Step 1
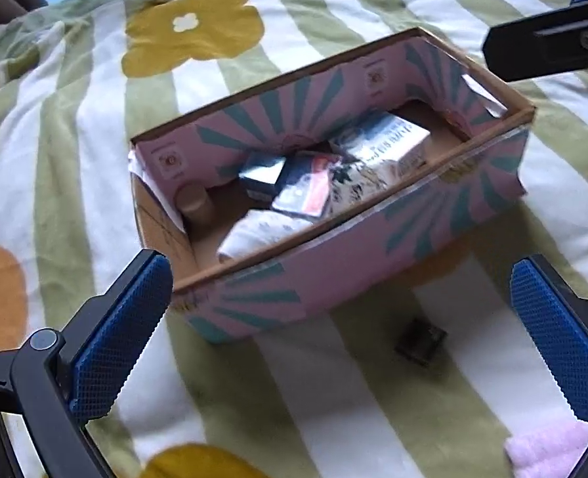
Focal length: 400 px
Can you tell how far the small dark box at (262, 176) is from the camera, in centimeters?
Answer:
37.6
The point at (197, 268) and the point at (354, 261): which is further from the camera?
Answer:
point at (197, 268)
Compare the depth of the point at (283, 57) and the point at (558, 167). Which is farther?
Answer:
point at (283, 57)
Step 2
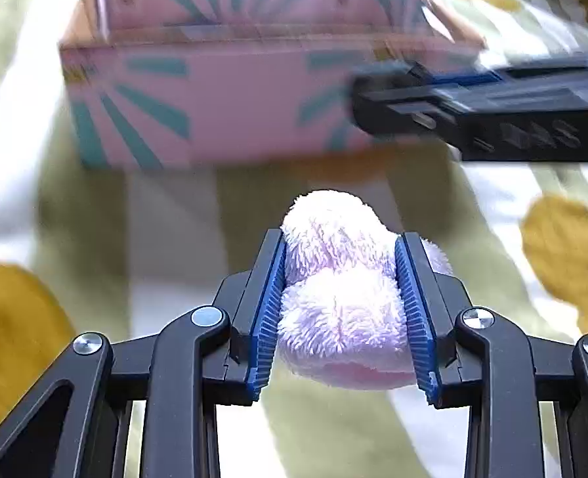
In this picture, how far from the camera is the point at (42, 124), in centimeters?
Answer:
27.8
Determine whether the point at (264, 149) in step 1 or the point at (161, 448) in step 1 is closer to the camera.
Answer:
point at (161, 448) in step 1
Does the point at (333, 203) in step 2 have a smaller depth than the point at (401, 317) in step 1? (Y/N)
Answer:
Y
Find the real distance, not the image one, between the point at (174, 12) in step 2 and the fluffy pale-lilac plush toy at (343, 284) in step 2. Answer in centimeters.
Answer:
34.7
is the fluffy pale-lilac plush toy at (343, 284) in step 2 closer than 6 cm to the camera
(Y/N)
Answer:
N
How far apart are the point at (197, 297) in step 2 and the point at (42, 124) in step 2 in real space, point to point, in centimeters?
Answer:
19.1
